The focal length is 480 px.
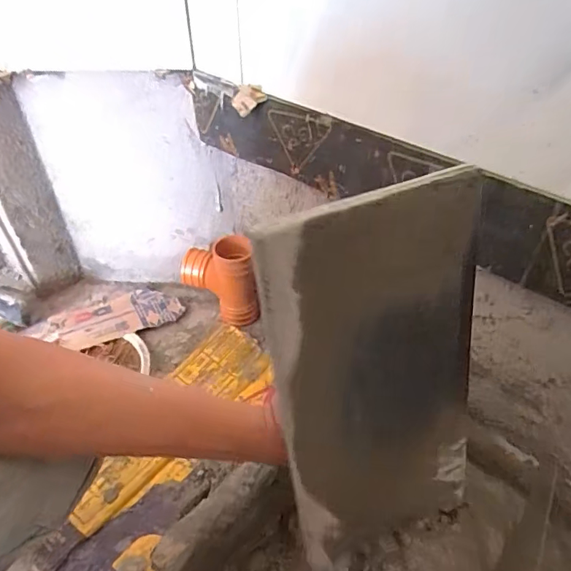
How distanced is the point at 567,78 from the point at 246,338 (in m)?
0.561

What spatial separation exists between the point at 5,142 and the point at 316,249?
643mm

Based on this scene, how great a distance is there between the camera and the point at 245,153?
2.173 ft

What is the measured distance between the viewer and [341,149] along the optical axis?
55.6 centimetres

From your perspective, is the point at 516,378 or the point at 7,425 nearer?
the point at 7,425

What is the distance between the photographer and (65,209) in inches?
32.06

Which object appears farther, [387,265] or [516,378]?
[516,378]

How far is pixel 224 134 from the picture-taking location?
67.3 cm

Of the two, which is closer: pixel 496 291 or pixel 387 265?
pixel 387 265

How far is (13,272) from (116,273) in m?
0.212

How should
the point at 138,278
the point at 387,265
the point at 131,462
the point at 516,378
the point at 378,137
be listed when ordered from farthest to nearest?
1. the point at 138,278
2. the point at 131,462
3. the point at 516,378
4. the point at 378,137
5. the point at 387,265

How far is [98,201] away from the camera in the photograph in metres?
0.817

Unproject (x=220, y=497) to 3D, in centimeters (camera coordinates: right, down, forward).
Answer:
(-6.1, 19.9, 45.1)

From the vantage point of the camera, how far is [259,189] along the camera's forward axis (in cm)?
73.8

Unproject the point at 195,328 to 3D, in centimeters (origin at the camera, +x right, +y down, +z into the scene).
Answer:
(-15.3, 7.3, 82.5)

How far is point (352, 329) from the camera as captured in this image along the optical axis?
0.282 m

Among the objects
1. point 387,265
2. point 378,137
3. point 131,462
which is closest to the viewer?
point 387,265

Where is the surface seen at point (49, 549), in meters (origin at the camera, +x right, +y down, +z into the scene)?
(-0.275, 0.308, 0.557)

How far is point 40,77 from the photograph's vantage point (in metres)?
0.661

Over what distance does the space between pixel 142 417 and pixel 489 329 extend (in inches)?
15.68

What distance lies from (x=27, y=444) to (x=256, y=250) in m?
0.256

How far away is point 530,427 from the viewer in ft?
1.926

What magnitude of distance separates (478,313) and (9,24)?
687mm
